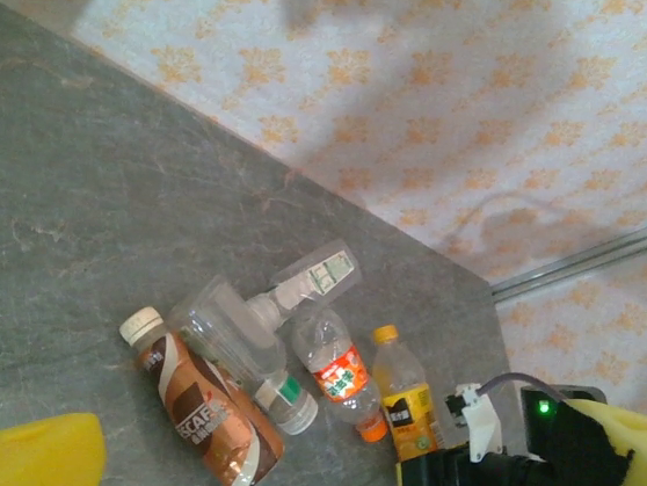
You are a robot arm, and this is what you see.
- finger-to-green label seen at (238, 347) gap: 31.1cm.
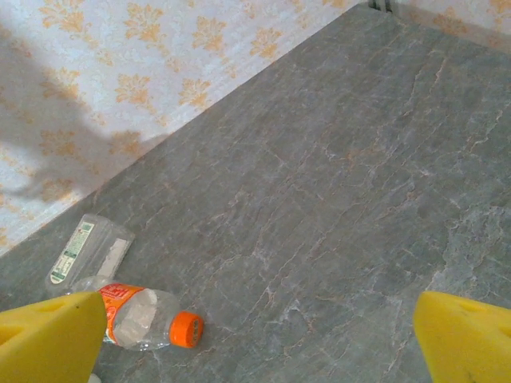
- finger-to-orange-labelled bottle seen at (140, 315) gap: 25.0cm.
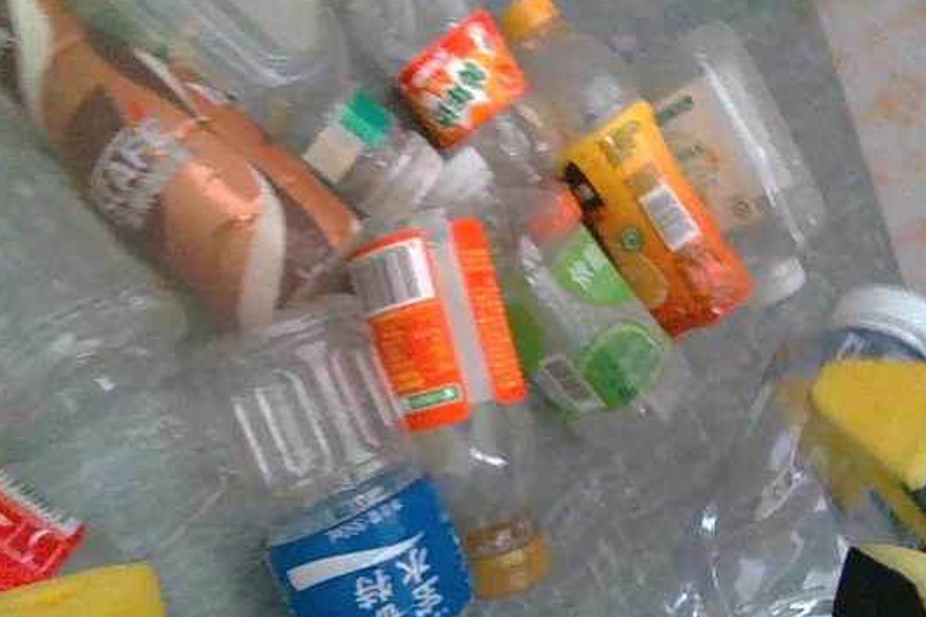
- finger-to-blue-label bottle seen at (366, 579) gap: 13.6cm.
